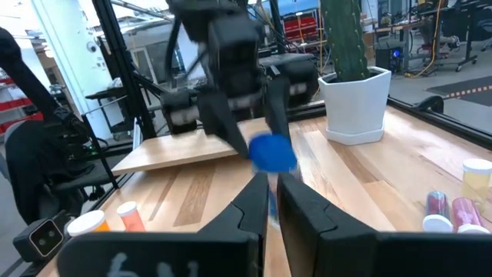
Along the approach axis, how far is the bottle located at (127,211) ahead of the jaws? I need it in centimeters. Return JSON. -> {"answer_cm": 21.3}
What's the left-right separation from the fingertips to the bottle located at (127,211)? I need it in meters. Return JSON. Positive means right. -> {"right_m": -0.192}
